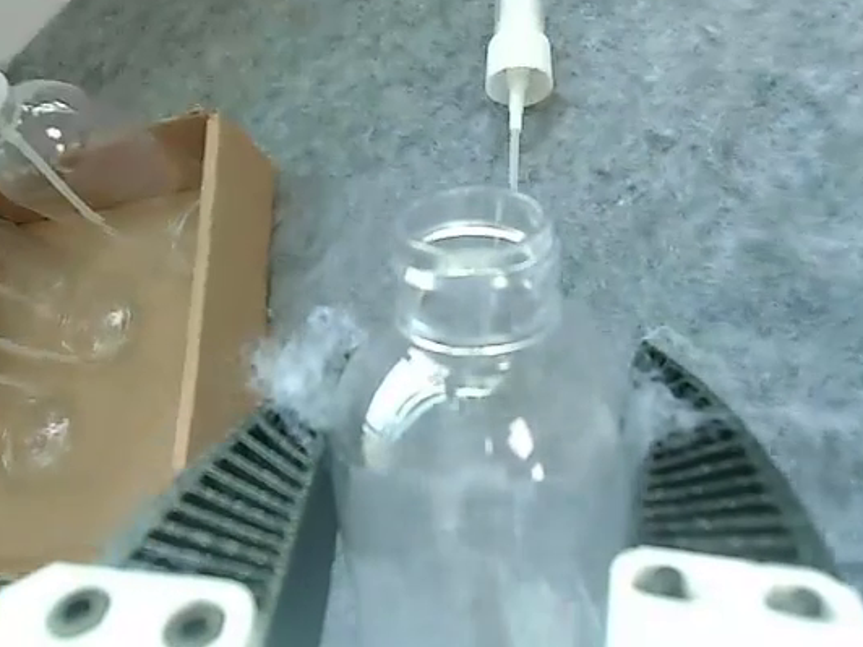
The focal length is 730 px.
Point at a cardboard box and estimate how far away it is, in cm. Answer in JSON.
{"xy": [150, 407], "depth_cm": 27.8}
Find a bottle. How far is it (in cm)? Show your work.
Location: (480, 480)
Edges: (349, 418), (617, 418)
Apparent size = 617 - 349 = 268 px
Actual size: about 3.8 cm
Distance = focal length * actual size / apparent size = 730 * 3.8 / 268 = 10.4 cm
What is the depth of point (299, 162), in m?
0.291
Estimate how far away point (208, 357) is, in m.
0.233
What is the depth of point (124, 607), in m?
0.073
